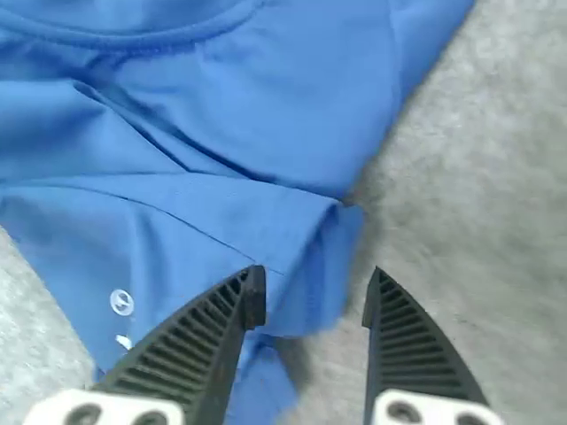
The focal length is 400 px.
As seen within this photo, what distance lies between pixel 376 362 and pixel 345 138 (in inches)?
4.96

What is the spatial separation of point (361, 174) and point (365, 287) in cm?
5.6

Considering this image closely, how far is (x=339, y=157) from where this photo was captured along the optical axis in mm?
195

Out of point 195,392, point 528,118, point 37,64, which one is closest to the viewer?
point 195,392

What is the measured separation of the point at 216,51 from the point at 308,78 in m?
0.050

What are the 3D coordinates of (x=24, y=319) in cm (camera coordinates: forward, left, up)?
(22.4, 15.0, -6.0)

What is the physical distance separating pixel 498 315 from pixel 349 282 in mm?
72

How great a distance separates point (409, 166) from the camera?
194 millimetres

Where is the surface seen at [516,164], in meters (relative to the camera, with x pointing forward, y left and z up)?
(0.187, -0.105, 0.023)

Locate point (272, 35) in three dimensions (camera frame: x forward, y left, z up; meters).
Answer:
(0.199, 0.010, 0.088)

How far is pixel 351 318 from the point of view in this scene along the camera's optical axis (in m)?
0.201

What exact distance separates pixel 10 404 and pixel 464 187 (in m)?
0.276

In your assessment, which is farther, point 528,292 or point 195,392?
point 528,292

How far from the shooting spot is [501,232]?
0.622ft

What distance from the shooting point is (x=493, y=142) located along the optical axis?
188 mm

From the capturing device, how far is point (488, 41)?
0.611 feet

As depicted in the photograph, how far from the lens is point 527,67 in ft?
0.606

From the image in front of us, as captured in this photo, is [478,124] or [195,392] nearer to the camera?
[195,392]

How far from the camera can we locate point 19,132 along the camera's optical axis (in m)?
0.204

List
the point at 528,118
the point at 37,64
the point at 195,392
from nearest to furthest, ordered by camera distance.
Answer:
1. the point at 195,392
2. the point at 528,118
3. the point at 37,64

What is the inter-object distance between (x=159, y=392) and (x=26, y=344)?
0.192 metres

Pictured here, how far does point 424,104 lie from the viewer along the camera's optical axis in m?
0.191

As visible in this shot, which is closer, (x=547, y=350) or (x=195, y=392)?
(x=195, y=392)
